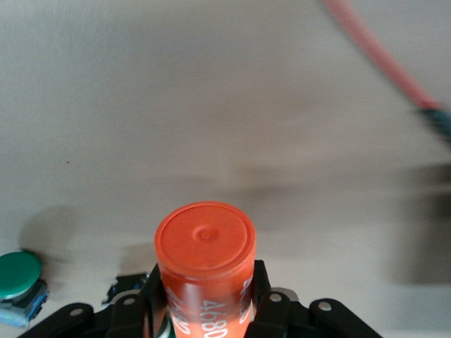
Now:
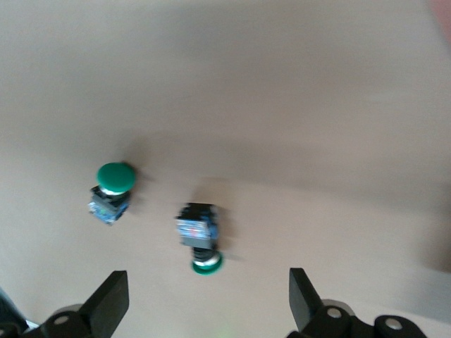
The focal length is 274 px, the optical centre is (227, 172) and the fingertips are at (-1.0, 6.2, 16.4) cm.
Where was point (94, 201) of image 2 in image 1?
out of view
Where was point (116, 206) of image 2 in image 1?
[24, 306]
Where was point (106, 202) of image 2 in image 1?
[8, 306]
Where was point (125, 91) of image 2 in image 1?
out of view
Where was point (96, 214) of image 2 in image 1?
[3, 322]
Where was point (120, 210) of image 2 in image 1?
[34, 306]
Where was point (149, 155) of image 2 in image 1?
[52, 233]
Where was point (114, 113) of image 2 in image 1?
out of view
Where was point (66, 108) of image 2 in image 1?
out of view
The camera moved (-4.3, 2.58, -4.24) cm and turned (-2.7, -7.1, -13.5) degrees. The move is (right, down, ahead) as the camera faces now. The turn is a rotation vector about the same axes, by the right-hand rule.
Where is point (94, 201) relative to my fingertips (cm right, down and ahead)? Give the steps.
Match in image 1: out of view, so can't triangulate
Estimated depth ~ 30.7 cm
Right of the camera = (x - centre x) * depth / focal length = (94 - 227) * 30.7 / 274 = -14.9 cm
Down from the camera = (y - centre y) * depth / focal length = (201 - 172) * 30.7 / 274 = 3.2 cm
From the fingertips = (right, down, depth) - fingertips = (-14.9, 3.2, 30.7) - (-1.0, 6.2, 16.4) = (-13.9, -3.0, 14.3) cm
If I closed now, would that point be between the fingertips? no
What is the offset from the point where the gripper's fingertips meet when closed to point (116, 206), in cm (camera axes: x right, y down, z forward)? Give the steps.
Match in image 1: (24, 306)
Lens distortion: small
With the camera's turn undone = (24, 306) rotated by (2.7, 7.1, 13.5) degrees = (54, 238)
Parallax in x = 54 - 116 = -62 px
Pixels from centre = 54 - 227 = -173 px
Depth = (focal length * move right - pixels from centre * move ahead) / parallax = (274 * (-4.3) - (-173) * (-4.24)) / (-62) = (-1178.2 - 733.52) / (-62) = -1911.72 / (-62) = 30.8 cm
Right of the camera = (x - centre x) * depth / focal length = (116 - 227) * 30.8 / 274 = -12.5 cm
Down from the camera = (y - centre y) * depth / focal length = (206 - 172) * 30.8 / 274 = 3.8 cm
From the fingertips = (right, down, depth) - fingertips = (-12.5, 3.8, 30.8) - (-1.0, 6.2, 16.4) = (-11.5, -2.4, 14.4) cm
If I closed now, would that point be between the fingertips? no
